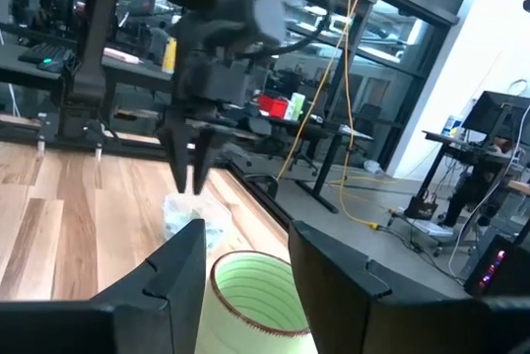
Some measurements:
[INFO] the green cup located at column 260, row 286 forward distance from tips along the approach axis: 123 mm
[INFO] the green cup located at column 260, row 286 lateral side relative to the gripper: right
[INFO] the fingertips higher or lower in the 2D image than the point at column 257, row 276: higher
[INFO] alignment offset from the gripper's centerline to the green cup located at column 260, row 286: 21 mm to the right, 124 mm down
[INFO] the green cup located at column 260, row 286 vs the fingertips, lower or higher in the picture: lower
